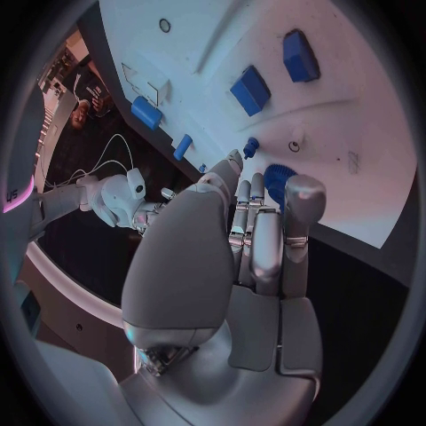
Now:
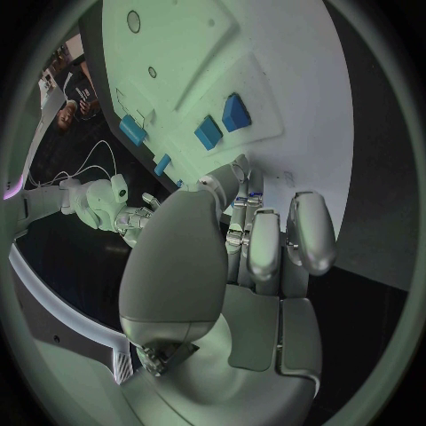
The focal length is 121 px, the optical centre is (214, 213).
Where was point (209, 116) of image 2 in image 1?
[251, 67]
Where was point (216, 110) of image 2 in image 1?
[264, 57]
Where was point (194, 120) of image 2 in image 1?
[227, 78]
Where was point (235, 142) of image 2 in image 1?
[288, 106]
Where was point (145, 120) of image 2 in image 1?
[159, 94]
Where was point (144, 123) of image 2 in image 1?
[158, 100]
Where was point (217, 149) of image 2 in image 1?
[260, 117]
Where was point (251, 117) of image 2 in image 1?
[320, 68]
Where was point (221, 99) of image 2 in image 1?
[273, 40]
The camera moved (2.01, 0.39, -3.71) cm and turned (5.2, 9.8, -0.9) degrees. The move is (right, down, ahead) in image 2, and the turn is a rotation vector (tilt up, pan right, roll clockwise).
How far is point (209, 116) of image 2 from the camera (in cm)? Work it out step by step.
In image 1: (251, 67)
Lens distortion: too large to triangulate
Estimated depth ≈ 10.1 cm
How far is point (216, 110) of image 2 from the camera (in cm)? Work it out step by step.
In image 1: (264, 57)
Lens distortion: too large to triangulate
Estimated depth ≈ 9.3 cm
